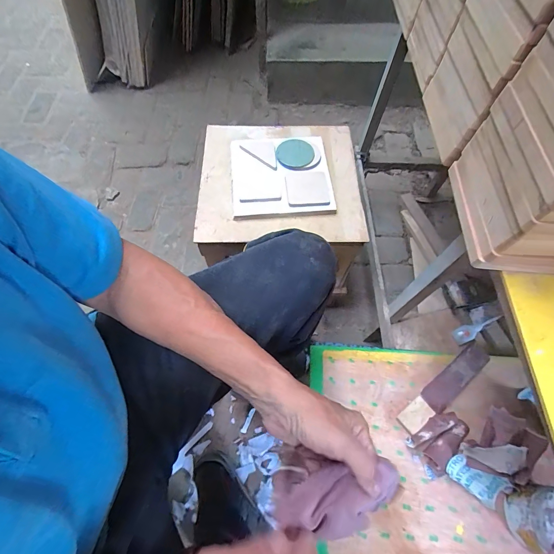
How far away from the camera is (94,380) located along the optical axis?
313 millimetres

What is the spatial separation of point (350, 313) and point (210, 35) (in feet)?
4.549

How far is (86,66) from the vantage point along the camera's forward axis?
1287mm

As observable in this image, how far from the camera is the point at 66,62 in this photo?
165.5cm

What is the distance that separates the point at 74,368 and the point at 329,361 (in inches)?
18.82

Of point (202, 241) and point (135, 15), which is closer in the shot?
point (202, 241)

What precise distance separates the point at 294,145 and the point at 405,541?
0.770 metres

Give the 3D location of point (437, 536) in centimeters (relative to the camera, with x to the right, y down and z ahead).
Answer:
(27.0, 43.5, 53.2)

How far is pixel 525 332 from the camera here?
0.320m

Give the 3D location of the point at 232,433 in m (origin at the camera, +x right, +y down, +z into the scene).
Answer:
(-0.110, 0.391, 0.790)

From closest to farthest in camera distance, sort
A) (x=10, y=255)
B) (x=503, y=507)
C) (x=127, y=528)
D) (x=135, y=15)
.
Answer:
1. (x=10, y=255)
2. (x=127, y=528)
3. (x=503, y=507)
4. (x=135, y=15)

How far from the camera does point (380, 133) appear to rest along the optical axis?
1.317m

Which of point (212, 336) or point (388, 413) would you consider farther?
point (388, 413)

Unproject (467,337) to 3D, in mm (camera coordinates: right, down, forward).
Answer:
(429, 137, 715)

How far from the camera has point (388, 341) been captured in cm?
71.5

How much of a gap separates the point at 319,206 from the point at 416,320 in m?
0.368

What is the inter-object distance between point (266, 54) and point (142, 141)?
603mm

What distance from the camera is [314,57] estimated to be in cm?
118.3

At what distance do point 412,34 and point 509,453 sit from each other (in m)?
0.744

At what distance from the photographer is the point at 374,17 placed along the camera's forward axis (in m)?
1.315

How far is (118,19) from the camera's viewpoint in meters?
1.190

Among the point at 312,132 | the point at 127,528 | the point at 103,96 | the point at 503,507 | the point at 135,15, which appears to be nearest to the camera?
the point at 127,528
